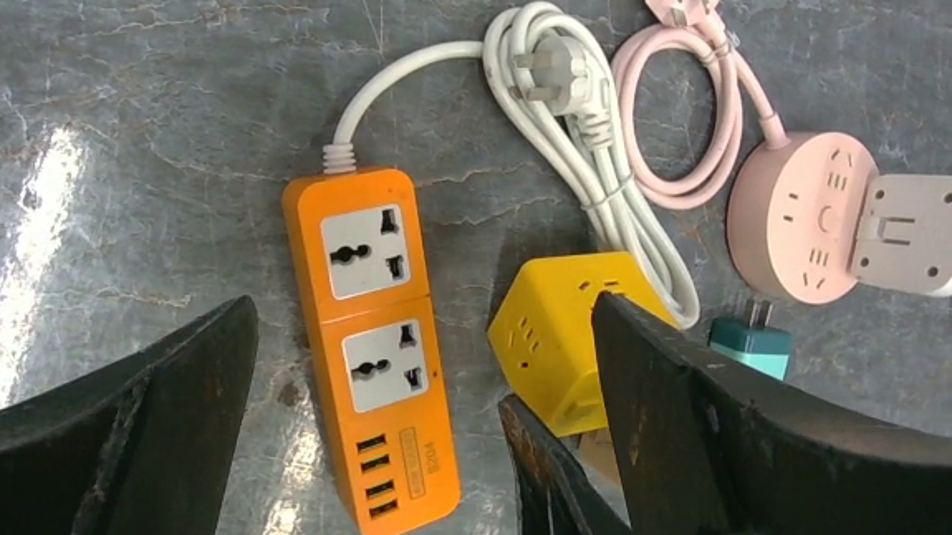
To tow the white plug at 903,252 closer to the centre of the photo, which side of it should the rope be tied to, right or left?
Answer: Left.
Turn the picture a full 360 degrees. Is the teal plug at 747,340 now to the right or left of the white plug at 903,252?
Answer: Left.
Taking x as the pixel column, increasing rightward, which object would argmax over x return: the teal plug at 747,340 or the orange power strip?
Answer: The teal plug.
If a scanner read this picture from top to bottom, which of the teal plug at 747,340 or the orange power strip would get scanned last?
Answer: The teal plug.
